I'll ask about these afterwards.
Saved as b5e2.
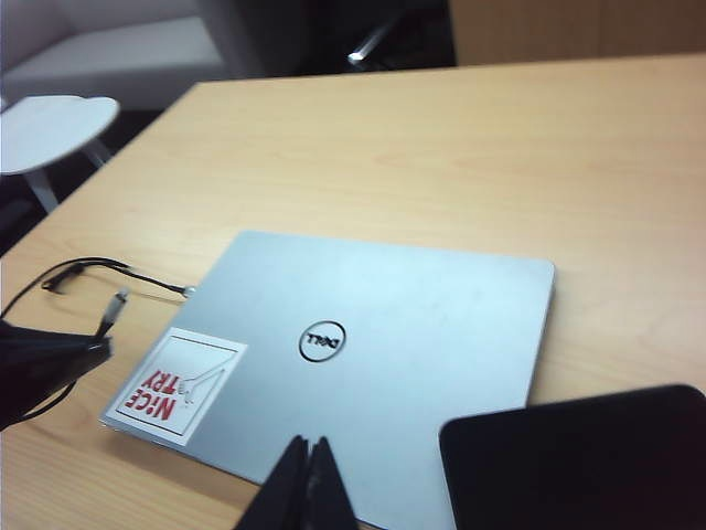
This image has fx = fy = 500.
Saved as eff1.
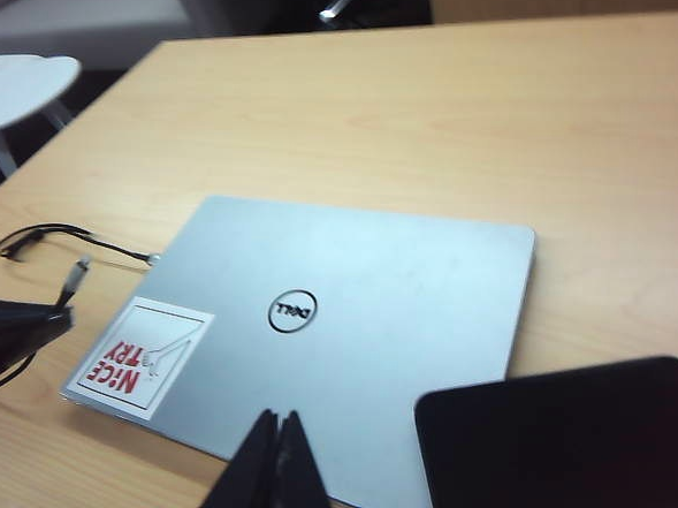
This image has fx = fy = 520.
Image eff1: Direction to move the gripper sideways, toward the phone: right.
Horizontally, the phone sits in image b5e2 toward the right.
